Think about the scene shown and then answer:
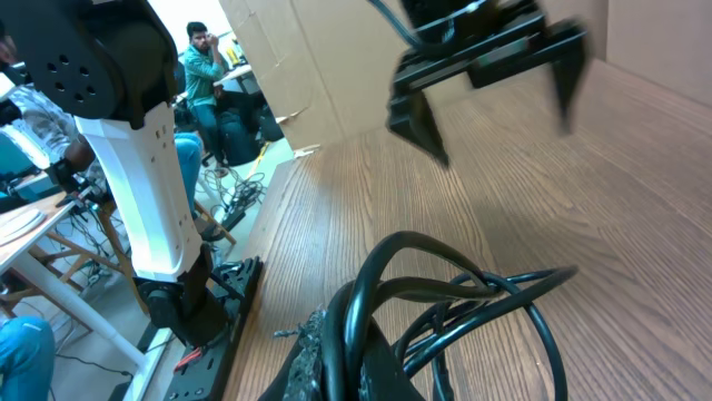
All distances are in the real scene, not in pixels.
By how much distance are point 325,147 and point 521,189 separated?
1.797 ft

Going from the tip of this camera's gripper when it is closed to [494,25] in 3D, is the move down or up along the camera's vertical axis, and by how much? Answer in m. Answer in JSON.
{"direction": "up", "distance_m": 0.144}

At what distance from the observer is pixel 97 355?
6.271 ft

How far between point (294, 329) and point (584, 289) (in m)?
0.355

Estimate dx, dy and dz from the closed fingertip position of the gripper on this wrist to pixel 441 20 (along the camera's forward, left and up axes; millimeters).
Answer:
(132, -56, 147)

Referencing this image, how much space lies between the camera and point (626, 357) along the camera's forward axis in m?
0.320

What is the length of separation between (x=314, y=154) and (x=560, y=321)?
0.713m

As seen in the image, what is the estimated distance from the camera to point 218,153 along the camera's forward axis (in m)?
3.491

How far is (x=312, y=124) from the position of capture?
94.4cm

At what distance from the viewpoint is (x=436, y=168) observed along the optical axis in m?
0.684

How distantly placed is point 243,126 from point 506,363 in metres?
3.455

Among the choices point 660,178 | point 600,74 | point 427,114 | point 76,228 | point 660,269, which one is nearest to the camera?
point 427,114

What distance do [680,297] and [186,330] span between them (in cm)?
53.5

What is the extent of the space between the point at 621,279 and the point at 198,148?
6.695ft

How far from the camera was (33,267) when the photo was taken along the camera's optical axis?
151.3 centimetres

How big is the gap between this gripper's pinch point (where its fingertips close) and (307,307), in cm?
44.1

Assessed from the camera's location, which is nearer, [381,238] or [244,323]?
[244,323]

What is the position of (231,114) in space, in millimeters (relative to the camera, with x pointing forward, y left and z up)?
(3457, 1162, 812)

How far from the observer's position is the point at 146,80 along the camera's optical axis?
288 millimetres

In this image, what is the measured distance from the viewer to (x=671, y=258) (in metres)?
0.376

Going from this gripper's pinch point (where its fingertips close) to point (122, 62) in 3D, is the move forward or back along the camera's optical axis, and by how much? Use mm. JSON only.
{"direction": "forward", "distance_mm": 170}

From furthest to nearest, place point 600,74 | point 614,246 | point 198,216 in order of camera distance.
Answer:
1. point 198,216
2. point 600,74
3. point 614,246

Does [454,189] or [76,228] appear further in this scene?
[76,228]

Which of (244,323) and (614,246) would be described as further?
(244,323)

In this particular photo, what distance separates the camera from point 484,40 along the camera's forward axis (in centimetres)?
22.7

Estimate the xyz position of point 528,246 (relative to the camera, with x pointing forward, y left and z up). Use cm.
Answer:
(45.6, -22.3, -6.1)

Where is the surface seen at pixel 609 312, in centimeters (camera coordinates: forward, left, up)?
(35.6, -25.5, -11.3)
